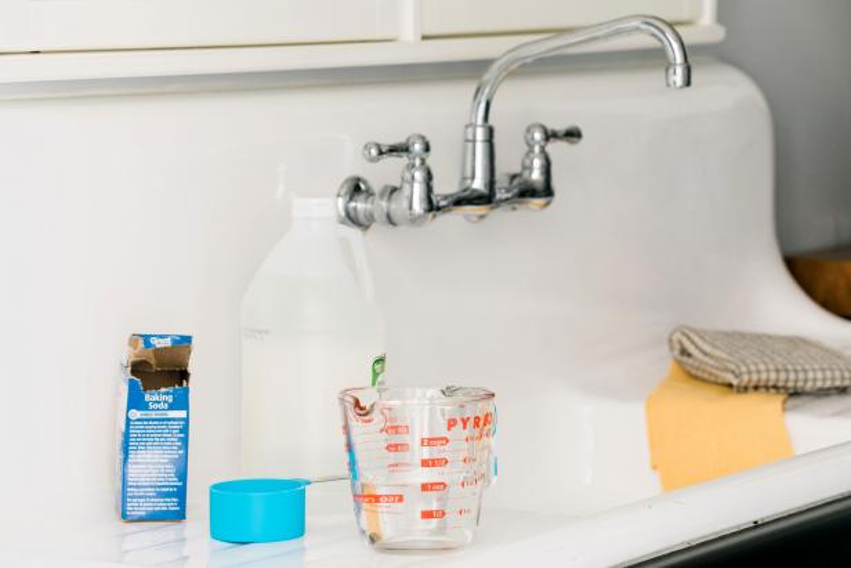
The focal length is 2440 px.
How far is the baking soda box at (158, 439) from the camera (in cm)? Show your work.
Endpoints: (156, 334), (150, 520)
True span ≈ 12.9 cm
Apparent span = √((156 − 150)² + (520 − 334)²) = 186 px
Distance from the camera = focal length × true span / apparent span = 2440 × 12.9 / 186 = 169.2 cm
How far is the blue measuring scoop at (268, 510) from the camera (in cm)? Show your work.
Endpoints: (214, 483), (331, 482)
True span ≈ 7.7 cm
Apparent span = √((331 − 214)² + (483 − 482)²) = 117 px
Distance from the camera = focal length × true span / apparent span = 2440 × 7.7 / 117 = 160.6 cm
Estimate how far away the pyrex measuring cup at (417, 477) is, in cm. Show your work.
Endpoints: (417, 387), (417, 549)
True span ≈ 10.3 cm
Apparent span = 549 − 387 = 162 px
Distance from the camera = focal length × true span / apparent span = 2440 × 10.3 / 162 = 155.1 cm
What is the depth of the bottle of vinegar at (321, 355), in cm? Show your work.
Endpoints: (312, 197), (312, 480)
True span ≈ 20.8 cm
Apparent span = 480 − 197 = 283 px
Distance from the camera = focal length × true span / apparent span = 2440 × 20.8 / 283 = 179.3 cm
